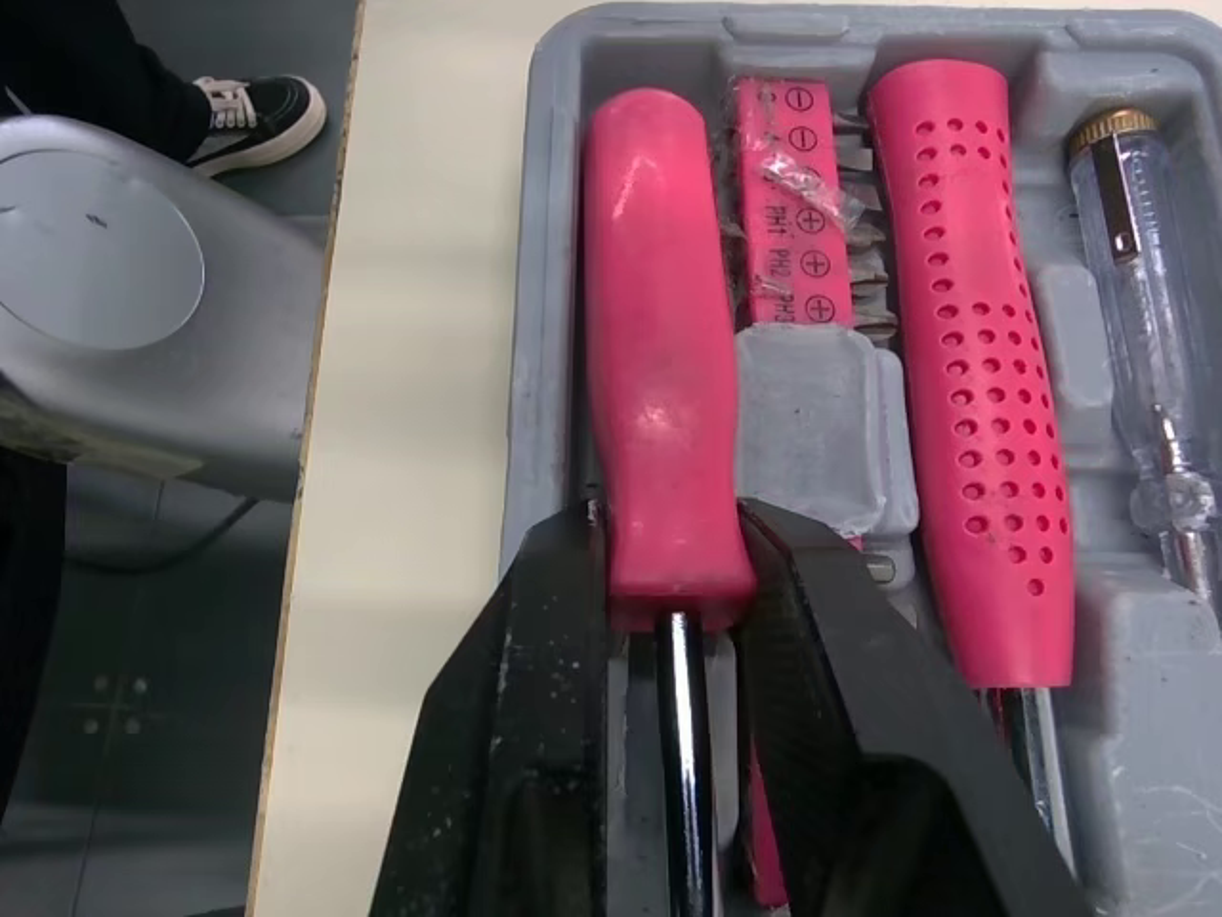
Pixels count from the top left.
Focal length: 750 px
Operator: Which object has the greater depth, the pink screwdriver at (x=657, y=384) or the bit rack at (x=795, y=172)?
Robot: the bit rack
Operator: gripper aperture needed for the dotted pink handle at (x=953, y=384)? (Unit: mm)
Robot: 20 mm
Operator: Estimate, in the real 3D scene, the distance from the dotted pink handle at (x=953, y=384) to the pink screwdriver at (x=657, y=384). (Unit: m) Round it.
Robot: 0.05 m
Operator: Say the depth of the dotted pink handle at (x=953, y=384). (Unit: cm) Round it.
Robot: 11 cm
